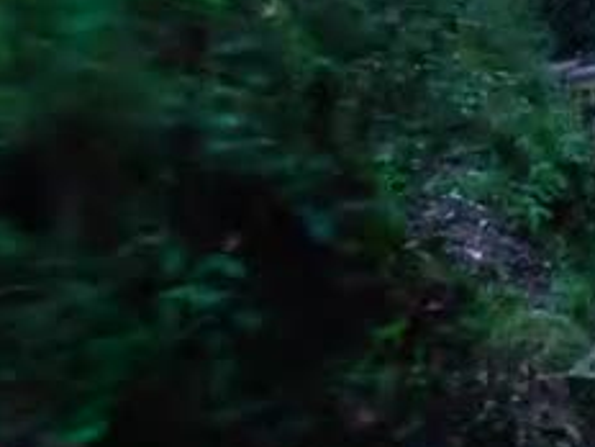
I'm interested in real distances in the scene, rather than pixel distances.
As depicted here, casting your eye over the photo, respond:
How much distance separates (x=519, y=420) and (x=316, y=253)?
13.0 ft

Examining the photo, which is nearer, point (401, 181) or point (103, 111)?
point (103, 111)

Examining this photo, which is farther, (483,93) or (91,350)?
(483,93)

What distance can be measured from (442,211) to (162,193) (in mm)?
5162

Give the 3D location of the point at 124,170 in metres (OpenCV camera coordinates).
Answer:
(-0.30, -0.09, 2.83)

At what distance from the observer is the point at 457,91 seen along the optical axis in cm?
533

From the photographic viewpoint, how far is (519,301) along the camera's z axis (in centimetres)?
995

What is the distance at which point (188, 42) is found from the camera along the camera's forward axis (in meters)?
3.24

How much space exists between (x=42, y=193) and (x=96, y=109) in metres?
0.18

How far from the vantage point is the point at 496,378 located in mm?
7048

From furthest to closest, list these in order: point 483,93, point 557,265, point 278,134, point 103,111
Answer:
1. point 557,265
2. point 483,93
3. point 278,134
4. point 103,111

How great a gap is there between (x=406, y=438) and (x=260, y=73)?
177cm

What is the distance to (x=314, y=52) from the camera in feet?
13.3

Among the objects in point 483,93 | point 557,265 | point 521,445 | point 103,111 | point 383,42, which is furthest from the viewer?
point 557,265

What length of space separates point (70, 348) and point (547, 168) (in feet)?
39.0

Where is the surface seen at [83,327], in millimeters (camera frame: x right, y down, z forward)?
(-353, 171, 2741)

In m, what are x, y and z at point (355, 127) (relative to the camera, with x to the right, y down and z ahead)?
(0.15, -0.26, 4.36)

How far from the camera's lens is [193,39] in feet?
10.7

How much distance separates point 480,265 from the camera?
9669 mm

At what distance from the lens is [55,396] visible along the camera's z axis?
267 cm

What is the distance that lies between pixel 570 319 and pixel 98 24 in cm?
944

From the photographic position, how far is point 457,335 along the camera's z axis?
590 centimetres

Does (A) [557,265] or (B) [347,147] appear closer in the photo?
(B) [347,147]
